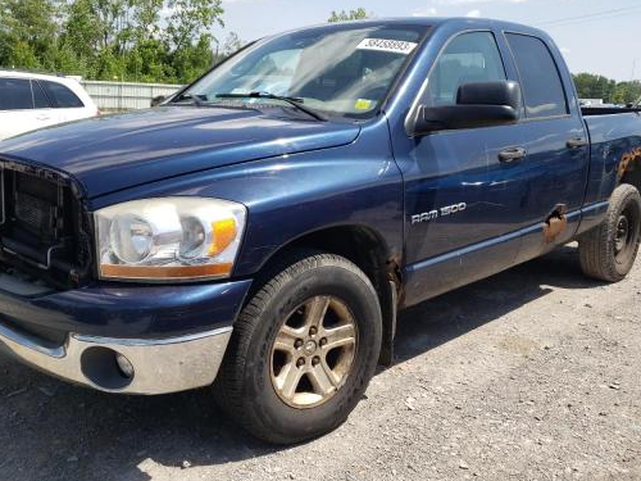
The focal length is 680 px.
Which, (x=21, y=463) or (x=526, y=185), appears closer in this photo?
(x=21, y=463)

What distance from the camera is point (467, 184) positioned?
11.5ft

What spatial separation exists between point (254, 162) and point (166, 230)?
1.52 feet

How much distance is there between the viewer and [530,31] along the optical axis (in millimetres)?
4503

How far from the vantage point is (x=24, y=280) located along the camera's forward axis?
2.73 m

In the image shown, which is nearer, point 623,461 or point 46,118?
point 623,461

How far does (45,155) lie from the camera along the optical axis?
8.82 ft

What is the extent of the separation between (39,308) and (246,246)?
30.7 inches

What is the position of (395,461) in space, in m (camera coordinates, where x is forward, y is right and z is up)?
(2.85, 0.31, -0.92)

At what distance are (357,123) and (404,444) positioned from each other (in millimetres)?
1438

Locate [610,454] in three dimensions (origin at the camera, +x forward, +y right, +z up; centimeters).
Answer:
(295, 125, -92)

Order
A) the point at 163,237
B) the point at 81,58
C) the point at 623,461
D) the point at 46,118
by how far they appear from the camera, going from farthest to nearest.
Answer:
the point at 81,58 → the point at 46,118 → the point at 623,461 → the point at 163,237

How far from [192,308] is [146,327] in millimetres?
170

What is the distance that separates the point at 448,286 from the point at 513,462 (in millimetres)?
1042

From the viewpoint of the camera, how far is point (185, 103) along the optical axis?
386 centimetres

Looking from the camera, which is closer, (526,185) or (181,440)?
(181,440)

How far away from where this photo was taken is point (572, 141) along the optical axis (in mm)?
4409

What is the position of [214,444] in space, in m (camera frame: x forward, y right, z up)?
(2.94, -0.45, -0.88)

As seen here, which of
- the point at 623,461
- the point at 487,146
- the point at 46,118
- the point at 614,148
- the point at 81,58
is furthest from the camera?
the point at 81,58

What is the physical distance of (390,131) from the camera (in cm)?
315

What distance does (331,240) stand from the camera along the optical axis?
3051mm

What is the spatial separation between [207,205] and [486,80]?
2149 mm

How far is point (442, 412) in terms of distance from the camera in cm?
329
